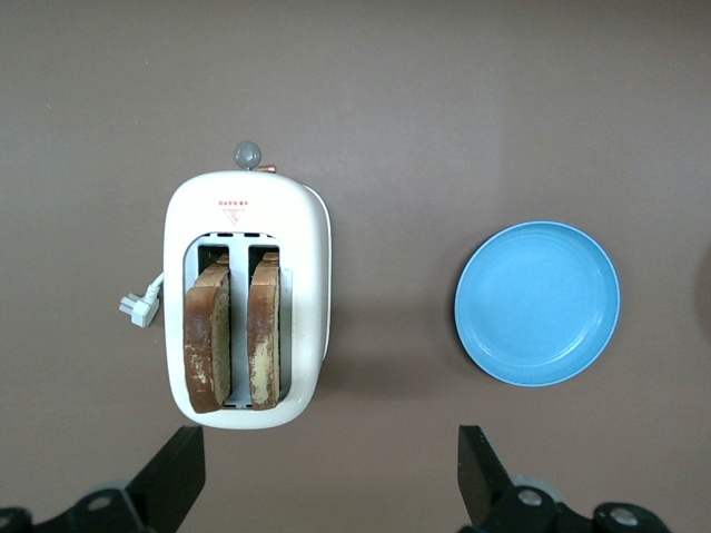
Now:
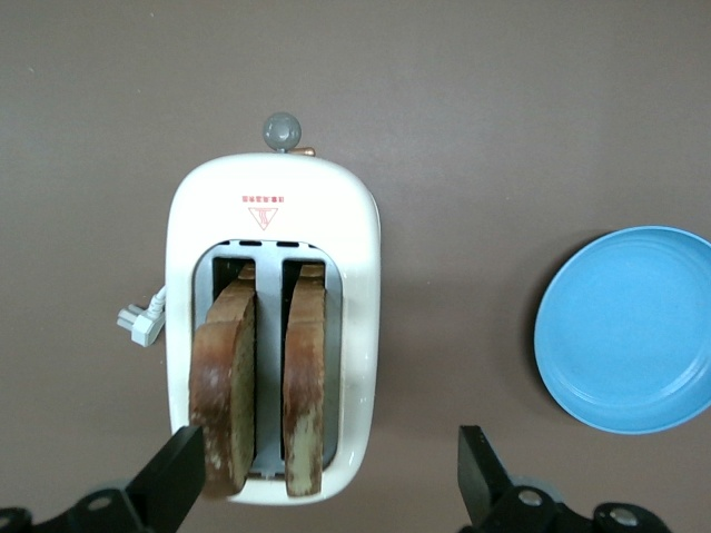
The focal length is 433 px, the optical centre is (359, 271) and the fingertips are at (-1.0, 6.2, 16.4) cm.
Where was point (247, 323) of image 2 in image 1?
[223, 290]
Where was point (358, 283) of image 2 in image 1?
[303, 262]
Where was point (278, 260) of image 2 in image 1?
[245, 247]
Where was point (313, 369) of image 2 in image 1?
[266, 313]
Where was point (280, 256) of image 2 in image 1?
[247, 243]
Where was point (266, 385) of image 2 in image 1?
[237, 337]
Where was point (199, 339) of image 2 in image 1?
[189, 296]
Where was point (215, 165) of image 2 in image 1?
[198, 180]
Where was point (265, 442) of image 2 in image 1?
[238, 382]
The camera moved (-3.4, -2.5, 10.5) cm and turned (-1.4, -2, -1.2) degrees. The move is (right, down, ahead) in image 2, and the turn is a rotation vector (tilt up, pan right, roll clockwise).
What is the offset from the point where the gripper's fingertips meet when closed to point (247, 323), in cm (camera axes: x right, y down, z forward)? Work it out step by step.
Match in image 1: (223, 290)
Lens distortion: small
Corrected for the turn = (223, 290) rotated by (1.4, 2, 1.2) degrees = (239, 277)
Disparity in y = 277 - 323 = -46 px
Pixels from centre = 277 - 271 = 6 px
Depth = (focal length · move down - pixels from centre · move ahead) / disparity = (433 · (-2.5) - 6 · 10.5) / (-46) = (-1082.5 - 63) / (-46) = -1145.5 / (-46) = 24.9 cm
Right of the camera = (x - centre x) · depth / focal length = (247 - 359) · 24.9 / 433 = -6.4 cm
Down from the camera = (y - centre y) · depth / focal length = (323 - 271) · 24.9 / 433 = 3.0 cm
From the fingertips = (right, down, depth) - fingertips = (-6.4, 3.0, 24.9) - (-1.0, 6.2, 16.4) = (-5.4, -3.2, 8.5) cm
Between the fingers? no
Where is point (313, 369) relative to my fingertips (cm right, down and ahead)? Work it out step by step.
Match in image 1: (266, 313)
Lens distortion: small
Corrected for the turn = (266, 313) rotated by (1.4, 2, 1.2) degrees = (281, 300)
Disparity in y = 300 - 369 = -69 px
Pixels from centre = 300 - 271 = 29 px
Depth = (focal length · move down - pixels from centre · move ahead) / disparity = (433 · (-2.5) - 29 · 10.5) / (-69) = (-1082.5 - 304.5) / (-69) = -1387 / (-69) = 20.1 cm
Right of the camera = (x - centre x) · depth / focal length = (313 - 359) · 20.1 / 433 = -2.1 cm
Down from the camera = (y - centre y) · depth / focal length = (369 - 271) · 20.1 / 433 = 4.5 cm
From the fingertips = (right, down, depth) - fingertips = (-2.1, 4.5, 20.1) - (-1.0, 6.2, 16.4) = (-1.1, -1.7, 3.7) cm
Between the fingers? no
